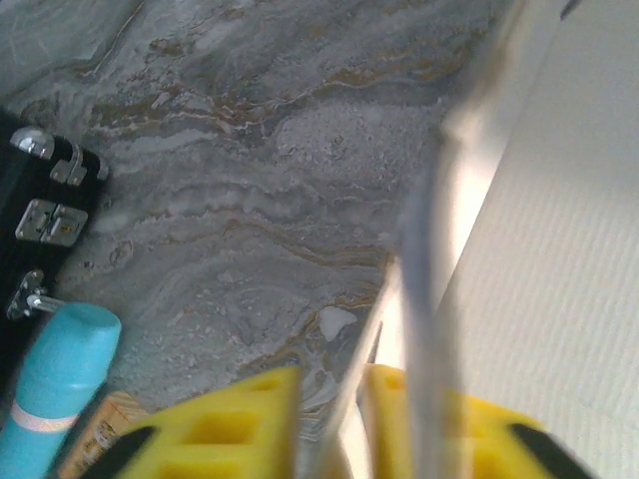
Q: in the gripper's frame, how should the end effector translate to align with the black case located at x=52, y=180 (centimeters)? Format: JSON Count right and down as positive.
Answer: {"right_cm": -17.2, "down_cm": -0.1}
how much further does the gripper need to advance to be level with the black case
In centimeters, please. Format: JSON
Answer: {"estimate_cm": 16.3}
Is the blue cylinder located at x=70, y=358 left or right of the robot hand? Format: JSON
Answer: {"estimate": "left"}
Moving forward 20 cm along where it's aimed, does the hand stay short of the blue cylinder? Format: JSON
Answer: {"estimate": false}
